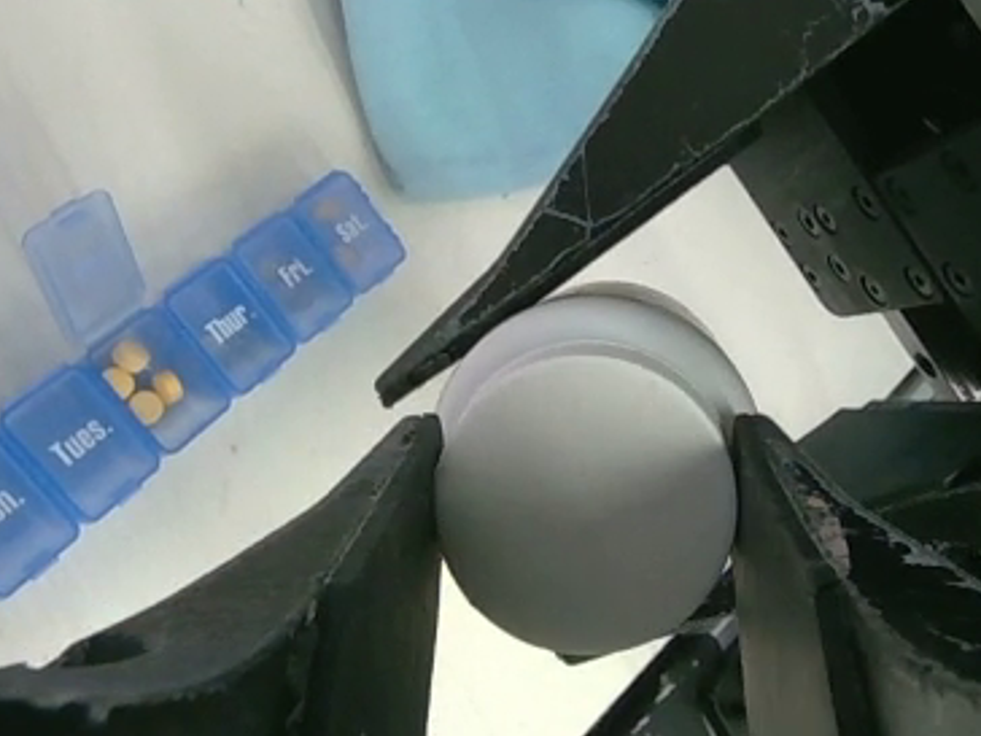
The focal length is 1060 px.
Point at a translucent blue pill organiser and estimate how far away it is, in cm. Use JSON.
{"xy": [4, 500], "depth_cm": 26.7}
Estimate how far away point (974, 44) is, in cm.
13.3
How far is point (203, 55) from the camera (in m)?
0.364
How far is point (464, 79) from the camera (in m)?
0.421
